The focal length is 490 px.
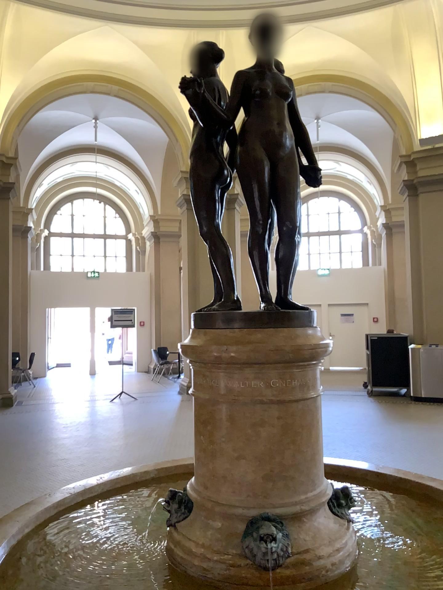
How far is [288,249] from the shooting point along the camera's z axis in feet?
5.34

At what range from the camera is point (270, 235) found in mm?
1596

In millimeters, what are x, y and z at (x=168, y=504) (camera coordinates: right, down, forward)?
(-185, 727, 1693)

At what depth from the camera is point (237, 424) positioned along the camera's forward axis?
153cm

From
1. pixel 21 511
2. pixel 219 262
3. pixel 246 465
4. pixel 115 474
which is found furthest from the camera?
pixel 115 474

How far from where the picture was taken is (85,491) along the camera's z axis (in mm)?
2189

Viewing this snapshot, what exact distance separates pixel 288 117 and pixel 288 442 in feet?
3.50

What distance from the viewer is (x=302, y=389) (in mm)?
1565

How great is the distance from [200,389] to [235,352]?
0.64 feet

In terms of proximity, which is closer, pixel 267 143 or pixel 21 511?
pixel 267 143

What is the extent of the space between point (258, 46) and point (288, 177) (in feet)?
1.44

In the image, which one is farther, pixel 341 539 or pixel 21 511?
pixel 21 511

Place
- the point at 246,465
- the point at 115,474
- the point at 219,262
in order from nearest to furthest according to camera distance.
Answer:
1. the point at 246,465
2. the point at 219,262
3. the point at 115,474

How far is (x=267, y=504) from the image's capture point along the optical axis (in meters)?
1.50

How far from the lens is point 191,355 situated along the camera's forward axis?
5.32 feet

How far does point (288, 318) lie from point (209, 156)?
0.61m

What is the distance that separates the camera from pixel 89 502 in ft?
7.24

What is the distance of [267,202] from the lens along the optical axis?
1580 mm

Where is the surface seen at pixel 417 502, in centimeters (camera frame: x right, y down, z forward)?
(87, 93, 219)

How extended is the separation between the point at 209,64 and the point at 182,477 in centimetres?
188

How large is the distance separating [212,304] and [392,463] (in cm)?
136

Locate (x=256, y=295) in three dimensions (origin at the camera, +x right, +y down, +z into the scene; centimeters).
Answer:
(11, 1, 164)
